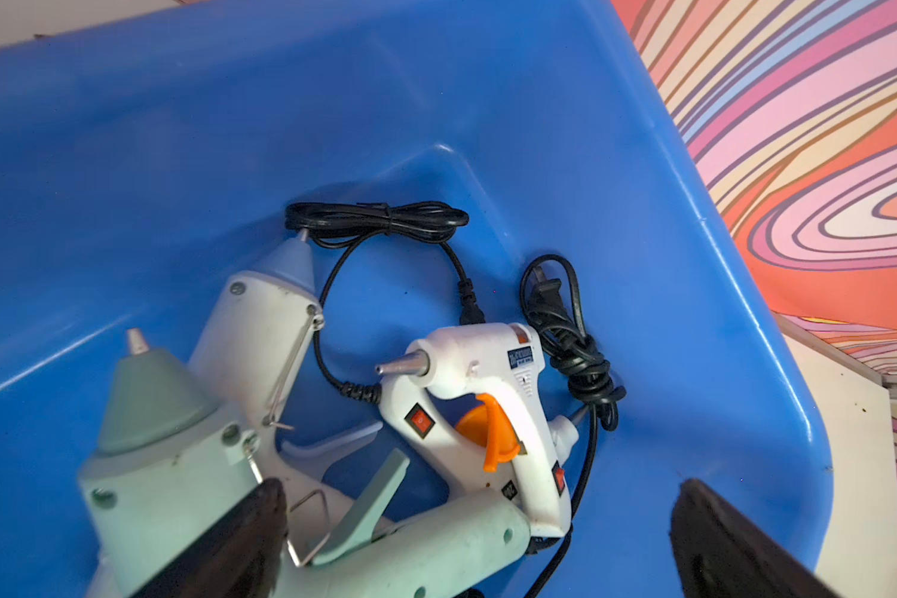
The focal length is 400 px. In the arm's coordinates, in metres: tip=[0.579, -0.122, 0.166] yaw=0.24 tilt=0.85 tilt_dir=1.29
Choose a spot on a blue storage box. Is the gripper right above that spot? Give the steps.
Blue storage box: pixel (112, 155)
Going straight down, the gripper lands at: (356, 439)
Error right in the picture: about -0.088 m
Error up in the picture: about 0.081 m
Picture right, in the arm's axes = (cos(yaw), sin(yaw)) = (cos(0.24), sin(0.24)) = (0.971, 0.238)
Picture up, in the arm's axes = (-sin(yaw), cos(yaw)) = (-0.238, 0.971)
Move = error right * picture right + error up * picture up = -0.088 * (0.971, 0.238) + 0.081 * (-0.238, 0.971) = (-0.105, 0.058) m
New position = tip + move = (0.579, -0.122) + (-0.105, 0.058) = (0.474, -0.064) m
Distance to move = sqrt((-0.105)^2 + 0.058^2) = 0.120 m
Lined up (within 0.02 m)? 0.120 >= 0.02, so no
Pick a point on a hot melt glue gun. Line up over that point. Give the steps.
Hot melt glue gun: pixel (505, 451)
Going straight down, the gripper lands at: (356, 439)
Error right in the picture: about 0.069 m
Error up in the picture: about -0.008 m
Picture right, in the arm's axes = (cos(yaw), sin(yaw)) = (cos(0.24), sin(0.24)) = (0.971, 0.238)
Picture up, in the arm's axes = (-sin(yaw), cos(yaw)) = (-0.238, 0.971)
Move = error right * picture right + error up * picture up = 0.069 * (0.971, 0.238) + (-0.008) * (-0.238, 0.971) = (0.069, 0.009) m
New position = tip + move = (0.579, -0.122) + (0.069, 0.009) = (0.648, -0.113) m
Distance to move = sqrt(0.069^2 + 0.009^2) = 0.070 m
Lined up before moving (within 0.02 m)? 0.070 >= 0.02, so no
